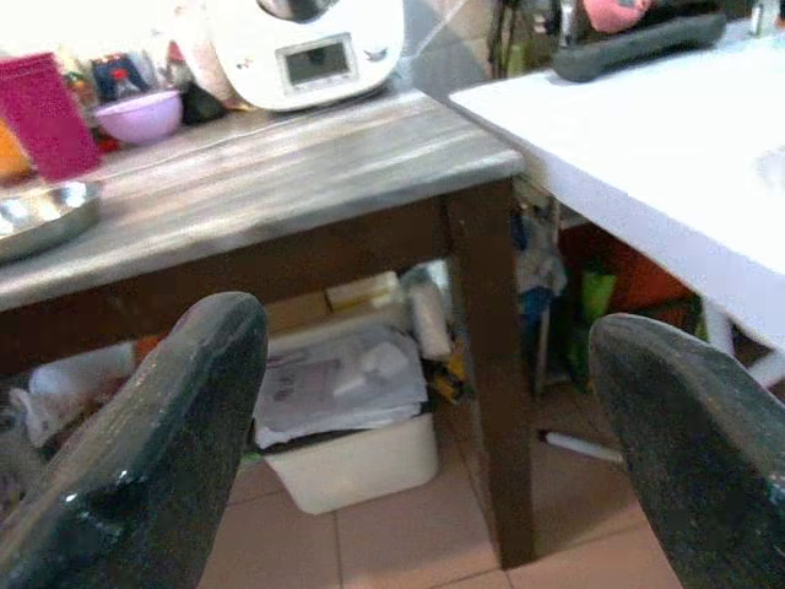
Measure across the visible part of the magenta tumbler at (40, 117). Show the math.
Real span ≈ 8.8 cm
Endpoints: (13, 131), (74, 102)
Apparent span = √((74 - 13)² + (131 - 102)²) = 68 px
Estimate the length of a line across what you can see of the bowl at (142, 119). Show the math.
Real span ≈ 12.2 cm
Endpoints: (106, 130), (181, 108)
Apparent span = √((181 - 106)² + (130 - 108)²) = 78 px
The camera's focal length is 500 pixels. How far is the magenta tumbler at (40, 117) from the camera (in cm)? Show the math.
Depth = focal length · real span / apparent span = 500 · 8.8 / 68 = 64.7 cm
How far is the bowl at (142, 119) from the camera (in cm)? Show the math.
Depth = focal length · real span / apparent span = 500 · 12.2 / 78 = 78.2 cm
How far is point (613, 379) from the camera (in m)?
0.092
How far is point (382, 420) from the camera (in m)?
0.855
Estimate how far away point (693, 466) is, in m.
0.070
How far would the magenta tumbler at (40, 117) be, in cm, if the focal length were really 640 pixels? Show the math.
Depth = focal length · real span / apparent span = 640 · 8.8 / 68 = 82.8 cm
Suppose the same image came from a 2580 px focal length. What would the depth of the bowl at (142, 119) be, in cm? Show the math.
Depth = focal length · real span / apparent span = 2580 · 12.2 / 78 = 403.5 cm
